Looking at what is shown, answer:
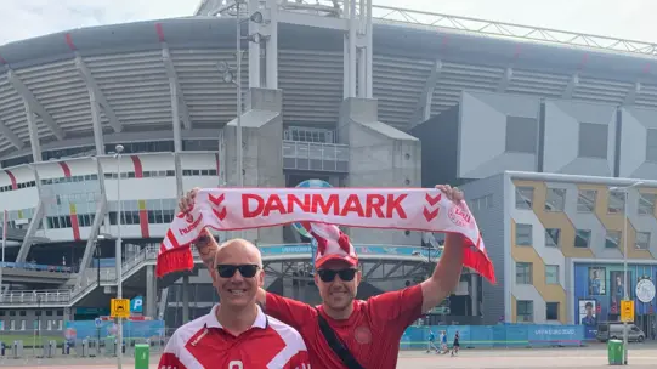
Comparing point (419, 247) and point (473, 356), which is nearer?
point (473, 356)

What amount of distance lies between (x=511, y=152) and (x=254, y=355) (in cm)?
7095

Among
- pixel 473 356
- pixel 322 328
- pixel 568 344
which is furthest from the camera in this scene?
pixel 568 344

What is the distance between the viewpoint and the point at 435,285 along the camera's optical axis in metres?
5.95

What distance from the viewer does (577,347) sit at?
2183 inches

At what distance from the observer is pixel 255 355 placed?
4.66 m

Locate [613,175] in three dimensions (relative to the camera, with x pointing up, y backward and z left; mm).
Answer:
(790, -77121, -24776)

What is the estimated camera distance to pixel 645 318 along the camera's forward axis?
6607 centimetres

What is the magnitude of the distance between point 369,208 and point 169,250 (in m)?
1.44

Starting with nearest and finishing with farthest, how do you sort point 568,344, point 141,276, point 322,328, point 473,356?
point 322,328 → point 473,356 → point 568,344 → point 141,276

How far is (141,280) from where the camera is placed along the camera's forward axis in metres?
69.2

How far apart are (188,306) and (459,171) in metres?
24.5

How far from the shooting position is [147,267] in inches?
2604

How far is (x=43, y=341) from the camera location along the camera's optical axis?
1895 inches

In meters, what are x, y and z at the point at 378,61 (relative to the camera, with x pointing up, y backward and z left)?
(10.82, -78.12, -4.37)

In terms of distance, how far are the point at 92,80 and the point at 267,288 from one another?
2754 cm

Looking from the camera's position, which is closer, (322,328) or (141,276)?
(322,328)

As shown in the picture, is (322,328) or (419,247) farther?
(419,247)

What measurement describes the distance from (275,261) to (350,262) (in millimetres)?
55612

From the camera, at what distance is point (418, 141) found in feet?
231

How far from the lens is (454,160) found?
240 ft

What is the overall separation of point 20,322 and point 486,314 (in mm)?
37075

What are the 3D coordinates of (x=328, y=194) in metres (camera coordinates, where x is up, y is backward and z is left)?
(-0.07, -6.28, 0.00)
